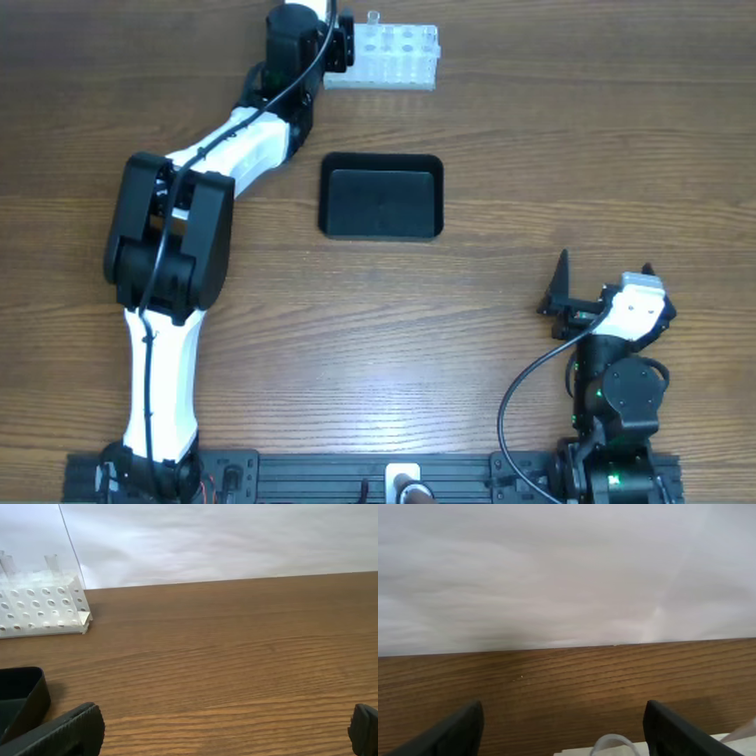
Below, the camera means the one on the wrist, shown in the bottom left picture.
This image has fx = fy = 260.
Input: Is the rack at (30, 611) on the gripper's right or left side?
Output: left
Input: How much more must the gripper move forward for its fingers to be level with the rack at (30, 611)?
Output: roughly 264 millimetres
